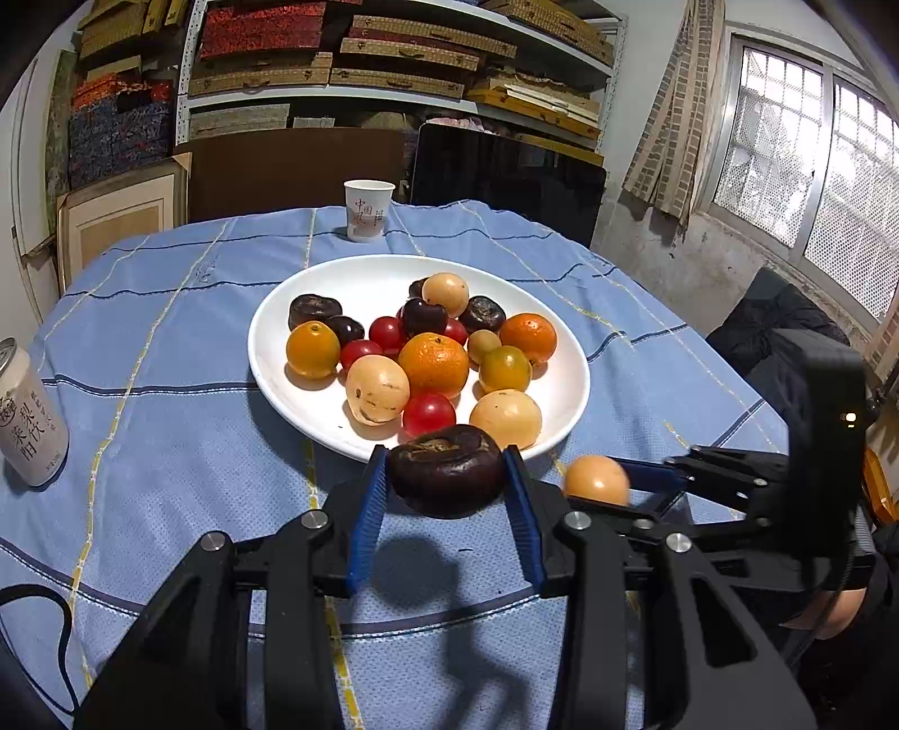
| grip width for the dark fruit @ <448, 475> | 1.4 in |
| closest to lens, the white plate or the blue cloth | the blue cloth |
| depth order the paper cup @ <366, 196> vs the dark fruit @ <448, 475> - farther | the paper cup |
